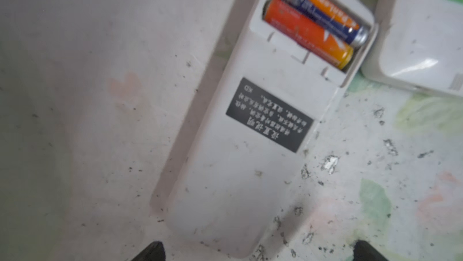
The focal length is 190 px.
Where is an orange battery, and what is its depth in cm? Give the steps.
Pixel: (281, 16)
Edge pixels: (266, 6), (349, 61)
Size in pixels = √((349 - 266)² + (61 - 6)²) = 100 px
Real size ≈ 4.4 cm
Distance = focal length × real size / size in pixels = 190 × 4.4 / 100 = 8.4 cm
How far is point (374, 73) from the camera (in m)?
0.10
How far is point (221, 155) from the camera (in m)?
0.10
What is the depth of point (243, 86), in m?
0.09
